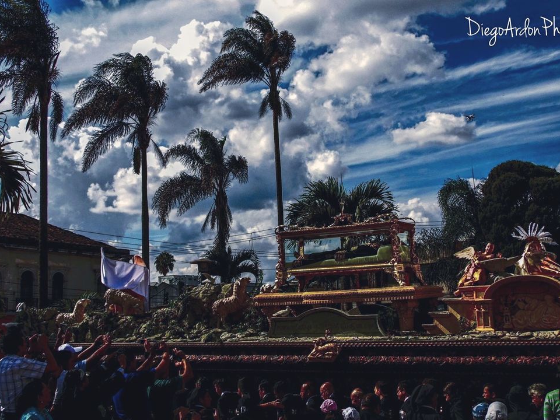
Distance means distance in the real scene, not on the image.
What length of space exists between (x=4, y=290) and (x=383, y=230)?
26933 millimetres

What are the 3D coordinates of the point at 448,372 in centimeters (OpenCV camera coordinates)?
(295, 284, 1104)

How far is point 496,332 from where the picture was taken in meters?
11.2

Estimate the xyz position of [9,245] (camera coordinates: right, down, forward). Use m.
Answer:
(-14.97, 1.95, 34.11)

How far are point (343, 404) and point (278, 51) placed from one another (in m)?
19.9

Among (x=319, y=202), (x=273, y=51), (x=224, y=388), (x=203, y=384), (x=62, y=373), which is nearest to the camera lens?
(x=62, y=373)

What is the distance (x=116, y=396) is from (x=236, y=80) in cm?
2187

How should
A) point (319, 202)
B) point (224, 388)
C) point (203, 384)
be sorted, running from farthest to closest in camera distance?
point (319, 202), point (224, 388), point (203, 384)

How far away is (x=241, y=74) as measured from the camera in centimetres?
2813

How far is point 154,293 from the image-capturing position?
3866 cm

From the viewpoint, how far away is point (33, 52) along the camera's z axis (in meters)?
25.4

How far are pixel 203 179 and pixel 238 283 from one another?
1854 centimetres

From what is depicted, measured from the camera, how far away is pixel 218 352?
43.9 feet

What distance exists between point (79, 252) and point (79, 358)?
3113 cm

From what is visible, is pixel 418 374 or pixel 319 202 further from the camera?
pixel 319 202

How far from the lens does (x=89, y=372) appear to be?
7358 millimetres

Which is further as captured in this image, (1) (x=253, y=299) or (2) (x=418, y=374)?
(1) (x=253, y=299)

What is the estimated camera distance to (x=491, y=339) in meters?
10.9

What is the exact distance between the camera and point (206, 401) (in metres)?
7.11

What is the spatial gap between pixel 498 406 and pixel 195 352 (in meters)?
7.88

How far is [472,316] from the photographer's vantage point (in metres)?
11.8

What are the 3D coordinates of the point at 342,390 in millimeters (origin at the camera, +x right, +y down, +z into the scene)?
(1195, 3448, 12000)

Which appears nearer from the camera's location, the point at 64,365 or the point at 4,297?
the point at 64,365
